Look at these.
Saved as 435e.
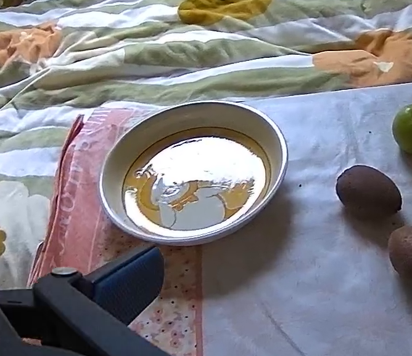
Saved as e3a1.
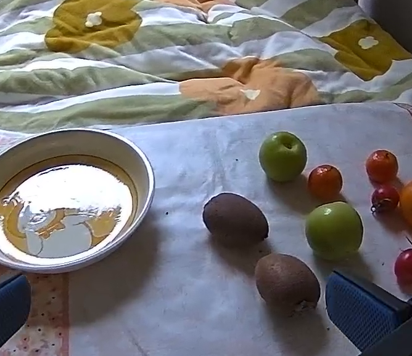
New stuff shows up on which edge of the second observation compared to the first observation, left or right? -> Right.
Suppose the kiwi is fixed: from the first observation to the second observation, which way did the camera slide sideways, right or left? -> Right.
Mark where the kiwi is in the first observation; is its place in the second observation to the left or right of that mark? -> Left.
